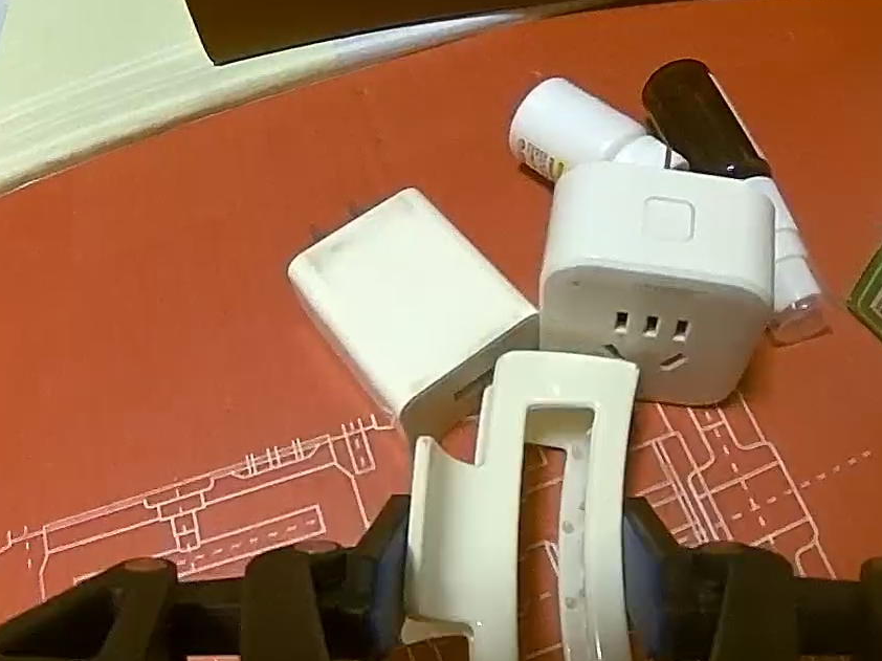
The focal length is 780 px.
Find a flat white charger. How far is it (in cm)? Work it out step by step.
Location: (408, 299)
Edges: (349, 365), (472, 244)
Span in the image = √((472 - 349)² + (365 - 244)²) = 173 px
Real span ≈ 4.1 cm
Distance from the camera = focal length × real span / span in the image = 780 × 4.1 / 173 = 18.5 cm
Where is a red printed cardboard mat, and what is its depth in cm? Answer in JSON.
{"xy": [20, 340], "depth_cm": 20.4}
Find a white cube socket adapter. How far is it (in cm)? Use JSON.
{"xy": [659, 278], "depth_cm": 14.7}
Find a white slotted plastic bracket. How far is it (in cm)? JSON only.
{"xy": [544, 498], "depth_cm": 17.6}
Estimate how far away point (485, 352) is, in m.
0.174
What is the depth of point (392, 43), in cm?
26.1
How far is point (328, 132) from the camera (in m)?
0.242
